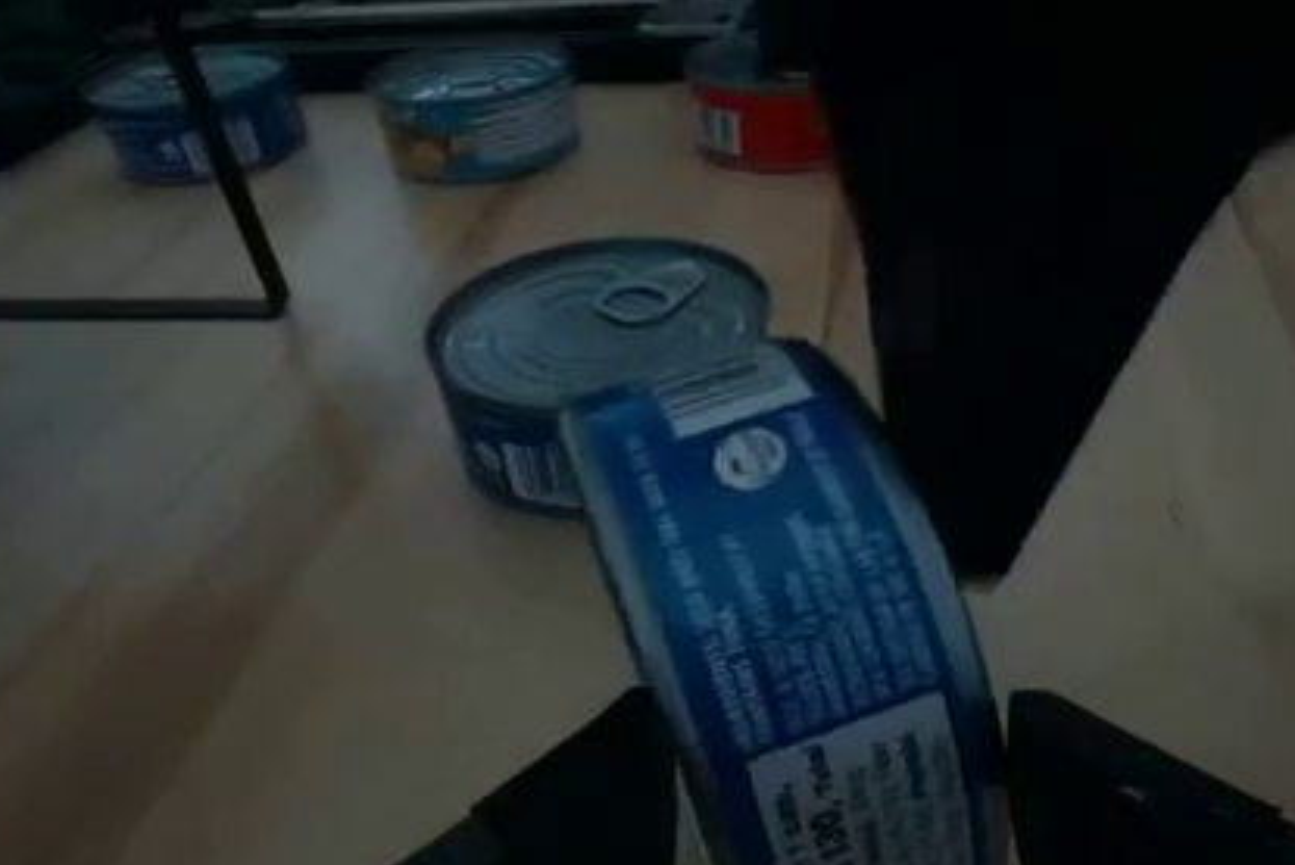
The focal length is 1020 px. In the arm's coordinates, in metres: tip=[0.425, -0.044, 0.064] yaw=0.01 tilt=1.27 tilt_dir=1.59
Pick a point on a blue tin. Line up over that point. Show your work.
Blue tin: at (478, 104)
Spot straight below the gripper: (858, 744)
Gap right in the image ≈ -0.121 m
Gap up in the image ≈ 0.341 m
Image right, in the arm's axes = (cos(yaw), sin(yaw)) = (cos(0.01), sin(0.01)) = (1.000, 0.010)
Image up, in the arm's axes = (-sin(yaw), cos(yaw)) = (-0.010, 1.000)
Move = gap right × image right + gap up × image up = -0.121 × (1.000, 0.010) + 0.341 × (-0.010, 1.000) = (-0.124, 0.340) m
Goal = tip + move = (0.425, -0.044) + (-0.124, 0.340) = (0.301, 0.296) m
Distance to move = √((-0.124)² + 0.340²) = 0.362 m
Lined up before the move (within 0.02 m)? 0.362 ≥ 0.02, so no
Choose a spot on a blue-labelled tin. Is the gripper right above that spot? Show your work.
Blue-labelled tin: at (769, 548)
Spot straight below the gripper: (858, 744)
Gap right in the image ≈ -0.009 m
Gap up in the image ≈ 0.015 m
Image right, in the arm's axes = (cos(yaw), sin(yaw)) = (cos(0.01), sin(0.01)) = (1.000, 0.010)
Image up, in the arm's axes = (-sin(yaw), cos(yaw)) = (-0.010, 1.000)
Move = gap right × image right + gap up × image up = -0.009 × (1.000, 0.010) + 0.015 × (-0.010, 1.000) = (-0.009, 0.015) m
Goal = tip + move = (0.425, -0.044) + (-0.009, 0.015) = (0.416, -0.029) m
Distance to move = √((-0.009)² + 0.015²) = 0.017 m
Lined up (within 0.02 m)? 0.017 < 0.02, so yes
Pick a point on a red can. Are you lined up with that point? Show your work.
Red can: at (762, 126)
Spot straight below the gripper: (858, 744)
Gap right in the image ≈ -0.012 m
Gap up in the image ≈ 0.330 m
Image right, in the arm's axes = (cos(yaw), sin(yaw)) = (cos(0.01), sin(0.01)) = (1.000, 0.010)
Image up, in the arm's axes = (-sin(yaw), cos(yaw)) = (-0.010, 1.000)
Move = gap right × image right + gap up × image up = -0.012 × (1.000, 0.010) + 0.330 × (-0.010, 1.000) = (-0.015, 0.330) m
Goal = tip + move = (0.425, -0.044) + (-0.015, 0.330) = (0.410, 0.286) m
Distance to move = √((-0.015)² + 0.330²) = 0.330 m
Lined up (within 0.02 m)? 0.330 ≥ 0.02, so no
